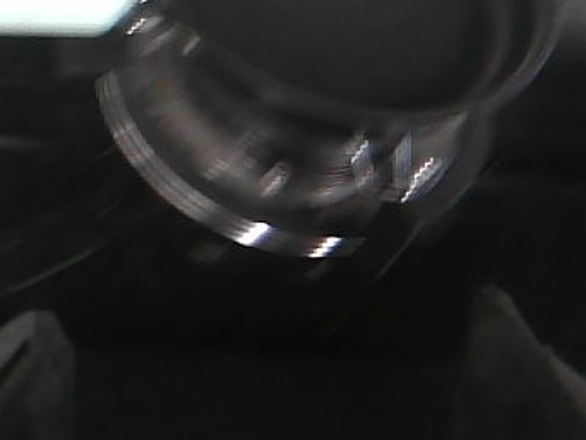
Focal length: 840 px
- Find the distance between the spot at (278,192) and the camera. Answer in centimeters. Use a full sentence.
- The spot at (278,192) lies at roughly 35 cm from the camera.
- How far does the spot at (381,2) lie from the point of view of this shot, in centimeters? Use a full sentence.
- From the viewpoint of this photo, the spot at (381,2) is 35 cm away.
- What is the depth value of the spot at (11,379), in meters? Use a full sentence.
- The distance from the camera to the spot at (11,379) is 0.10 m.
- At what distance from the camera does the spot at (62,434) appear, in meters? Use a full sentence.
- The camera sees the spot at (62,434) at a depth of 0.11 m.
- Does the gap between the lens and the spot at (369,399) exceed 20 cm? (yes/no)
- yes
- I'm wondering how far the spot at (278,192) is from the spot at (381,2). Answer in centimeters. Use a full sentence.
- Taking depth into account, the spot at (381,2) and the spot at (278,192) are 9 cm apart.
